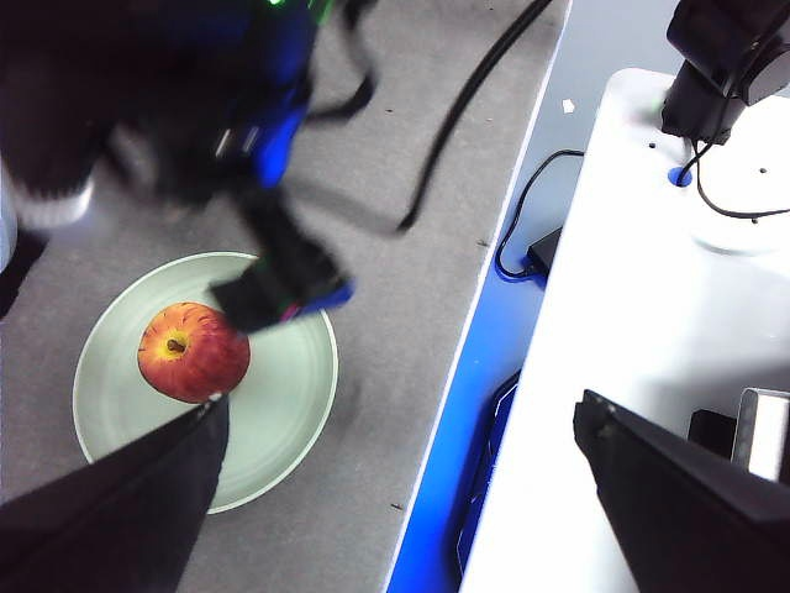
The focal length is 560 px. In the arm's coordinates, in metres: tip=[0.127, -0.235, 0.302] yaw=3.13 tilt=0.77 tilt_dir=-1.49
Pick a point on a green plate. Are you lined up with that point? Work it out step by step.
Green plate: at (280, 402)
Spot straight below the gripper: (442, 496)
Offset right in the picture ≈ -0.122 m
Offset up in the picture ≈ 0.070 m
Picture right, in the arm's axes = (cos(yaw), sin(yaw)) = (cos(3.13), sin(3.13)) = (-1.000, 0.012)
Picture up, in the arm's axes = (-sin(yaw), cos(yaw)) = (-0.012, -1.000)
Move = offset right × picture right + offset up × picture up = -0.122 × (-1.000, 0.012) + 0.070 × (-0.012, -1.000) = (0.121, -0.071) m
Goal = tip + move = (0.127, -0.235) + (0.121, -0.071) = (0.248, -0.306) m
Distance to move = √(0.121² + (-0.071)²) = 0.140 m
Lined up (within 0.02 m)? 0.140 ≥ 0.02, so no
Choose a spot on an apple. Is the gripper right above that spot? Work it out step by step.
Apple: at (193, 357)
Spot straight below the gripper: (442, 496)
Offset right in the picture ≈ -0.159 m
Offset up in the picture ≈ 0.083 m
Picture right, in the arm's axes = (cos(yaw), sin(yaw)) = (cos(3.13), sin(3.13)) = (-1.000, 0.012)
Picture up, in the arm's axes = (-sin(yaw), cos(yaw)) = (-0.012, -1.000)
Move = offset right × picture right + offset up × picture up = -0.159 × (-1.000, 0.012) + 0.083 × (-0.012, -1.000) = (0.158, -0.085) m
Goal = tip + move = (0.127, -0.235) + (0.158, -0.085) = (0.285, -0.320) m
Distance to move = √(0.158² + (-0.085)²) = 0.179 m
Lined up (within 0.02 m)? 0.179 ≥ 0.02, so no
